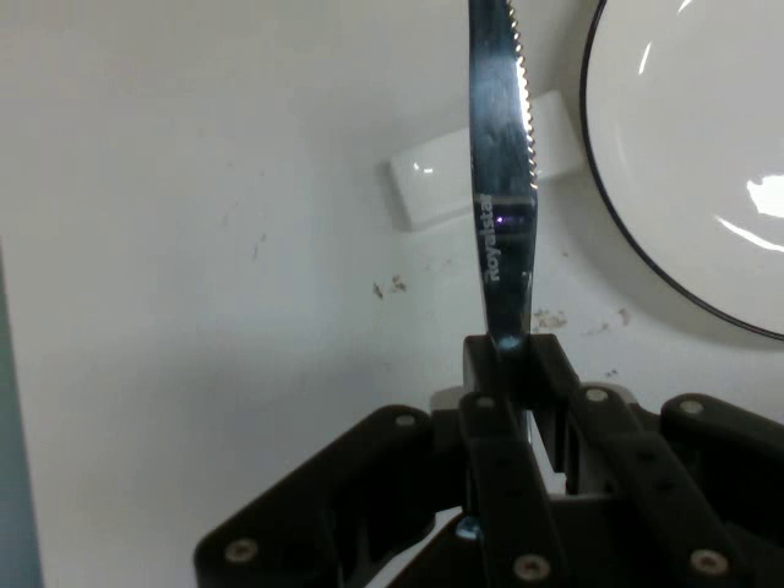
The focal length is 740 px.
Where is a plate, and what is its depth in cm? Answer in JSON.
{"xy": [684, 82], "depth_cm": 28.7}
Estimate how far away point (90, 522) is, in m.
0.33
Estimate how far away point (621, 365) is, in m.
0.30
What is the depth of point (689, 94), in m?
0.29
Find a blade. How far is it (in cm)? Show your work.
Pixel: (502, 141)
Edge pixels: (473, 177), (534, 174)
Size in pixels = √((534 - 473)² + (177 - 174)²) = 61 px
True size ≈ 1.5 cm
Distance = focal length × true size / size in pixels = 740 × 1.5 / 61 = 18.2 cm
